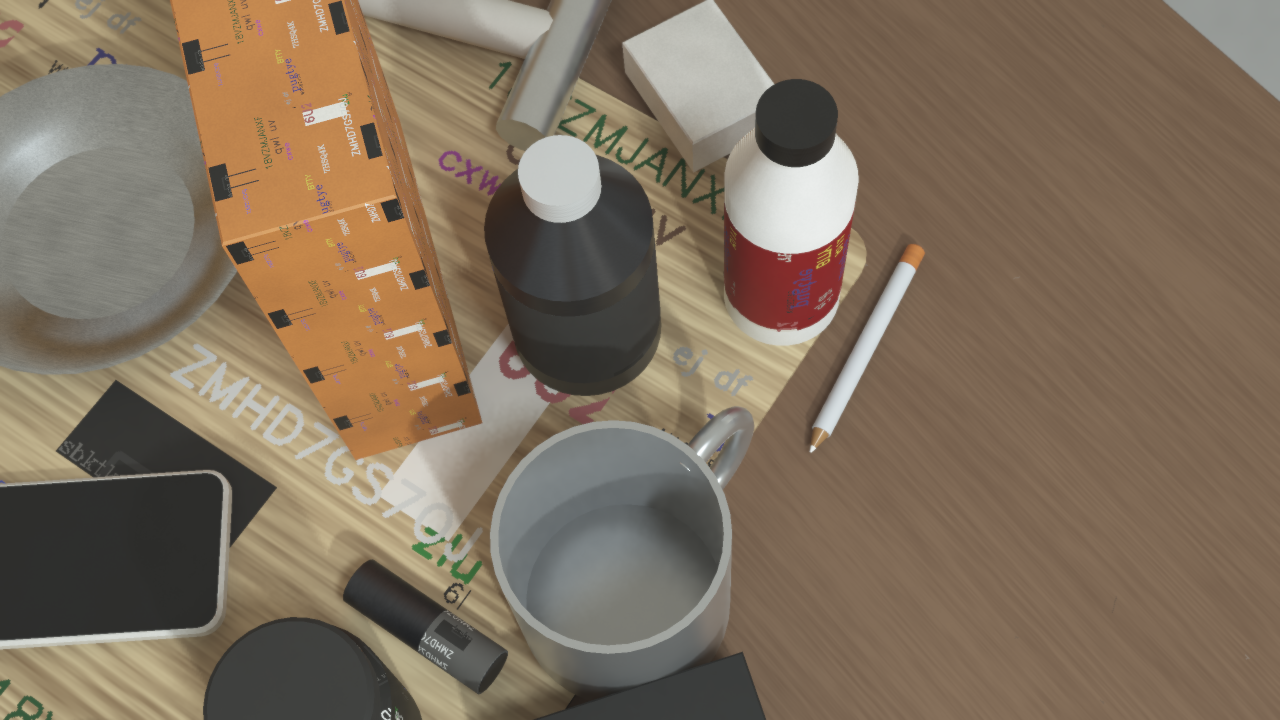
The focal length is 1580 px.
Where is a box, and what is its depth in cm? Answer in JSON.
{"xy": [697, 81], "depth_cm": 72.9}
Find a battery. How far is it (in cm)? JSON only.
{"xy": [425, 626], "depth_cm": 63.9}
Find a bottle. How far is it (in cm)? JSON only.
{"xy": [788, 216], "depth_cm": 60.1}
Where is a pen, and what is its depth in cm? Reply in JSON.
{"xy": [866, 345], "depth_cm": 69.5}
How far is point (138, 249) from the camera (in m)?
0.733
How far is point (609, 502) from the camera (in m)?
0.669
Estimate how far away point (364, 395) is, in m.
0.634
